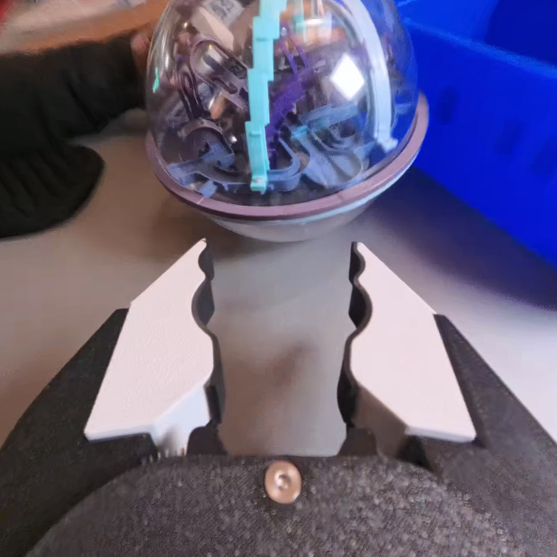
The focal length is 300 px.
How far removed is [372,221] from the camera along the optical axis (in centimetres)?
23.1

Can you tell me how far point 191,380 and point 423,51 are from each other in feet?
0.750

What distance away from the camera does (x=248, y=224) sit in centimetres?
14.8

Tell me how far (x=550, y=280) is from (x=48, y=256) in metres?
0.386

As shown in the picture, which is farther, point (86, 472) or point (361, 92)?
point (361, 92)

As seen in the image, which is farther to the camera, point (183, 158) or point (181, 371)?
point (183, 158)

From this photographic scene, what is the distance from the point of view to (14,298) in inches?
10.14

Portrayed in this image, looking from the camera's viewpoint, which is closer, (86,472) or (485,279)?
(86,472)

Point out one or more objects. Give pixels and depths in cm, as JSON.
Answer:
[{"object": "sleeve", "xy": [9, 127], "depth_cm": 33.2}, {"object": "table", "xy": [40, 299], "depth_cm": 25.1}, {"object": "maze ball", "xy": [281, 92], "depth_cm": 12.5}, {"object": "bin", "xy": [534, 127], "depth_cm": 14.9}]

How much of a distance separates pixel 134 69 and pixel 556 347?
1.387 ft

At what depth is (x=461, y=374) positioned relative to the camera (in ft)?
0.235

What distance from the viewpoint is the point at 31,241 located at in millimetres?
295

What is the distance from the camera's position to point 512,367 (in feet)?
0.522

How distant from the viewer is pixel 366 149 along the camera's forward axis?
135 millimetres

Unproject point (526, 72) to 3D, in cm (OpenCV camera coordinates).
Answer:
(11.8, -9.8, 13.8)

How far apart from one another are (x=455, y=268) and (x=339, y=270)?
7.5 centimetres

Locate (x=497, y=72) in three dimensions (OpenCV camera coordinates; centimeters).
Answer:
(11.3, -10.6, 15.0)

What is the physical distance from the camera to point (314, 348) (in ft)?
0.611
